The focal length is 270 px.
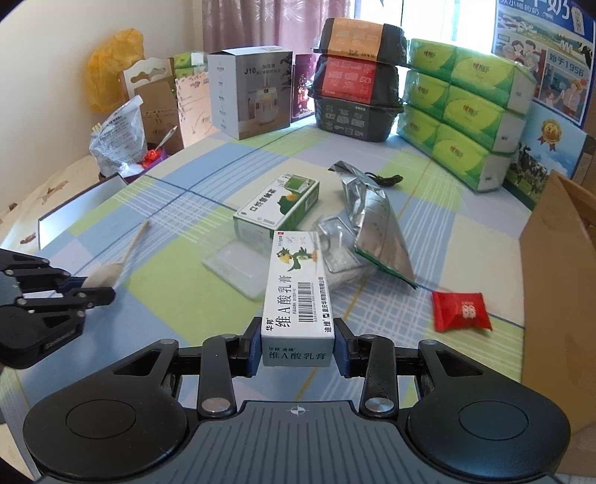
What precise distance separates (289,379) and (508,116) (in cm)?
49.2

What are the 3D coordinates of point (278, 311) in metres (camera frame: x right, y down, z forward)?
(-0.009, 0.026, 0.132)

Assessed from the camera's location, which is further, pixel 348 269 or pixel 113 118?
pixel 113 118

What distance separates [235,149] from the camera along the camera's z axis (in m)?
0.494

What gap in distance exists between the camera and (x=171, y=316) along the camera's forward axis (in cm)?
23.9

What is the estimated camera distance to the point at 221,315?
24.4 cm

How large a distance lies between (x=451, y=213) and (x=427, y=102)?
0.876 feet

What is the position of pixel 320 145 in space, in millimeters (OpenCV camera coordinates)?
(45, -220, 517)

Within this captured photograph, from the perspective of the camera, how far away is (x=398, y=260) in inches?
10.34

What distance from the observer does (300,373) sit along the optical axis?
0.208 metres

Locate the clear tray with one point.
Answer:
[232,270]

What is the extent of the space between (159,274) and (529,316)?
1.355 ft

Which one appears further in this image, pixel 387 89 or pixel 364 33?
pixel 387 89

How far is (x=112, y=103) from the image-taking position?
3.509ft

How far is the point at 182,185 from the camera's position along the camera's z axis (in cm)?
40.6

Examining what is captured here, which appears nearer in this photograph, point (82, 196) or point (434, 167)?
point (434, 167)

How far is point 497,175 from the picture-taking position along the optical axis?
15.91 inches

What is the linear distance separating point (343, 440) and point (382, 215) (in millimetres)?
248
